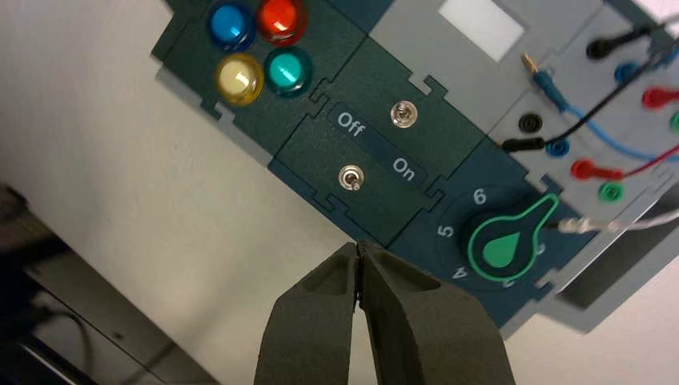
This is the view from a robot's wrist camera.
Query: Using depth, how far is the surface at (194, 223) from the surface at (435, 26)?
Result: About 0.277 meters.
Query: Let me know whether the surface at (194, 223) is farther from the camera than 0.5 meters.
Result: No
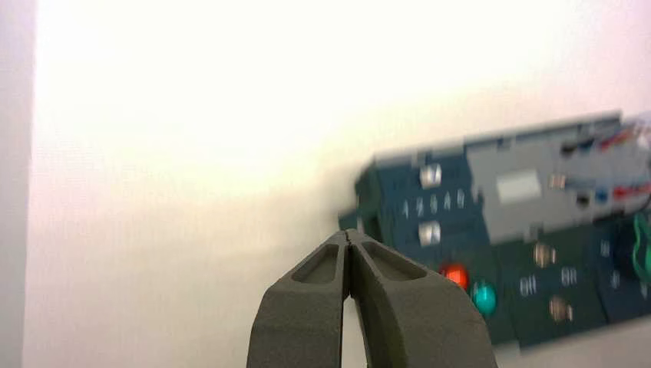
Query: Using depth, how far is the surface at (139, 179) from the surface at (109, 51)?
Result: About 0.179 meters.
Query: Let me know whether the surface at (139, 179) is farther from the camera than 0.22 meters.
Result: Yes
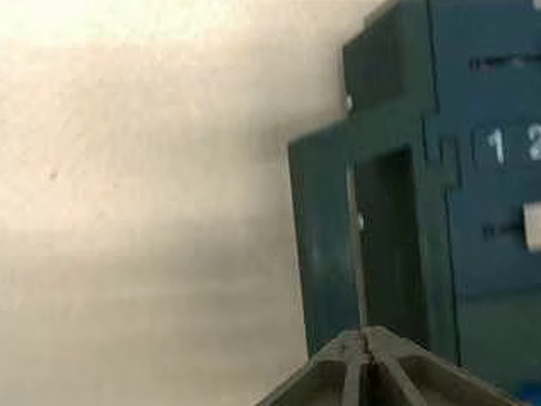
Query: Using depth, how far is the surface at (447, 94) from the surface at (93, 183)?
Result: About 0.153 meters.
Query: Let me know whether the surface at (93, 183) is farther from the camera than 0.13 meters.
Result: Yes
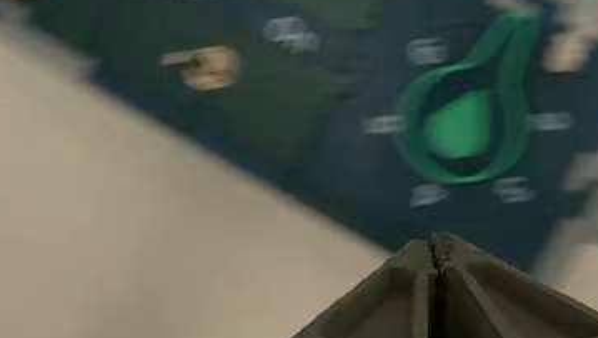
Query: Using depth, how far is the surface at (423, 173) from the surface at (320, 232)?
Result: About 0.113 meters.
Query: Let me know whether the surface at (217, 318) is farther from the camera than 0.2 meters.
Result: Yes
